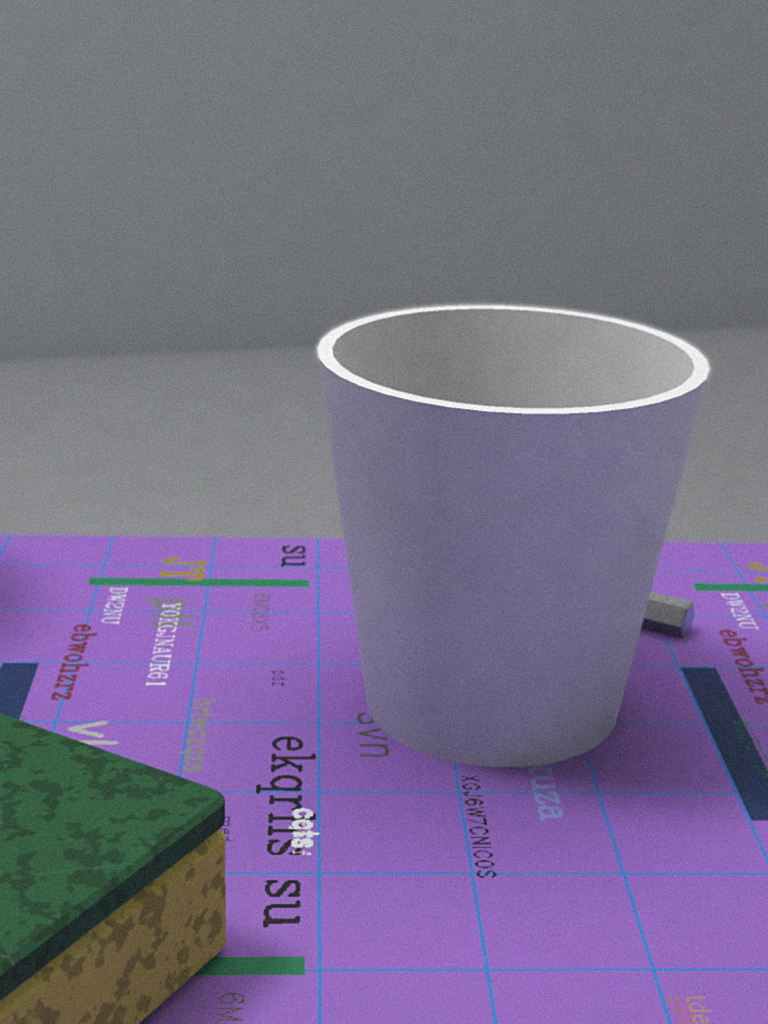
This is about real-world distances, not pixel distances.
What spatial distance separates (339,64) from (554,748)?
2.707 m

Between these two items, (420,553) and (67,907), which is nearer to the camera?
(67,907)

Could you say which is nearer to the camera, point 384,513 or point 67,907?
point 67,907

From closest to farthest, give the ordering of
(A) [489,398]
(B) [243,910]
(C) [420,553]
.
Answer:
(B) [243,910] < (C) [420,553] < (A) [489,398]

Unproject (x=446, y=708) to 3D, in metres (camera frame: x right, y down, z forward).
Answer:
(0.013, 0.040, 0.329)

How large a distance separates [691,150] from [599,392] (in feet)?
9.545

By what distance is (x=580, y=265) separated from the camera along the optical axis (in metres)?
3.163

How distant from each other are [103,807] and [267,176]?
2.766 meters

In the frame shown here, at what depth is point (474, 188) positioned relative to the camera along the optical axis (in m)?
3.049

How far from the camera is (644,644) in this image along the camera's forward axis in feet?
1.279

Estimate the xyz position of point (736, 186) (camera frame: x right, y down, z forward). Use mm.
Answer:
(699, -646, 3188)

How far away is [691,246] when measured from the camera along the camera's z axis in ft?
10.531

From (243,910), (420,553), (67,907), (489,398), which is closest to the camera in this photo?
(67,907)

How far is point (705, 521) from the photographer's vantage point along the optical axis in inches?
90.01

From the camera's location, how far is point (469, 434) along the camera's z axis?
29.7cm

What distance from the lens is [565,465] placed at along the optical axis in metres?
0.299

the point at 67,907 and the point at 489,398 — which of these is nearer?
the point at 67,907

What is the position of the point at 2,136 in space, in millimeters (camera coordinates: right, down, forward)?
(-663, -653, 2794)

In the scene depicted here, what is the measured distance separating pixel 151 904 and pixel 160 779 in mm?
24

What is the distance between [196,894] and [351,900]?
0.126ft

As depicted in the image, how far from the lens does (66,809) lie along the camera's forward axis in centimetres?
25.7

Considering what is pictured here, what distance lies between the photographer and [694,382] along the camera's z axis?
1.031 ft

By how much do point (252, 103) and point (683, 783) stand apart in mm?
2690
